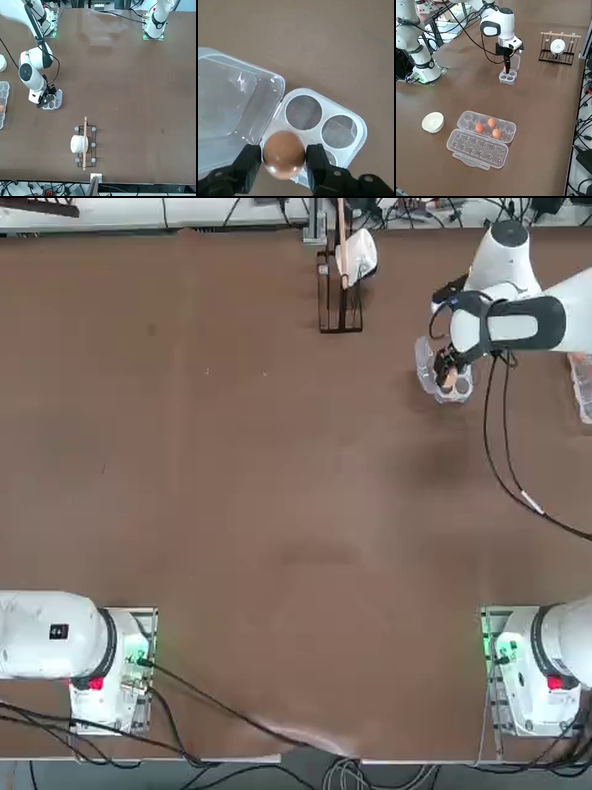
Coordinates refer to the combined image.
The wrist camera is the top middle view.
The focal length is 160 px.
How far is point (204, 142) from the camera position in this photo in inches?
5.96

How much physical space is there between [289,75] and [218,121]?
9.8cm

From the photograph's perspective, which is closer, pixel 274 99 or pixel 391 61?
pixel 274 99

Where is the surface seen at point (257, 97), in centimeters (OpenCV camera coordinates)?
(-4.2, -0.1, 17.6)

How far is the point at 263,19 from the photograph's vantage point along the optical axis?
196 millimetres

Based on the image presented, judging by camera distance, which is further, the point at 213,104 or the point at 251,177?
the point at 213,104

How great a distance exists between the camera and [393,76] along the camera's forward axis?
0.203 metres

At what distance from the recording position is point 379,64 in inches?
7.93

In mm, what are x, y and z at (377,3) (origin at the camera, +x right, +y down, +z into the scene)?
(96, -111, 190)

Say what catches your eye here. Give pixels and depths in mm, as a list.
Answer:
- brown egg (284, 153): 128 mm

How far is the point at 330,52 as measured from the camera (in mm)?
200

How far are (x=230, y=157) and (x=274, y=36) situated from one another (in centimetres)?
14.7

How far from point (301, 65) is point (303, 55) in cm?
1.2

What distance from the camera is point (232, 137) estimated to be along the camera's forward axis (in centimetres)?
17.8

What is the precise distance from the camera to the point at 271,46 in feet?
0.658

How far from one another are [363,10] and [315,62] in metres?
0.083

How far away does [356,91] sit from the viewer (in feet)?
0.680

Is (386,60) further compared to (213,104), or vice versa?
(386,60)
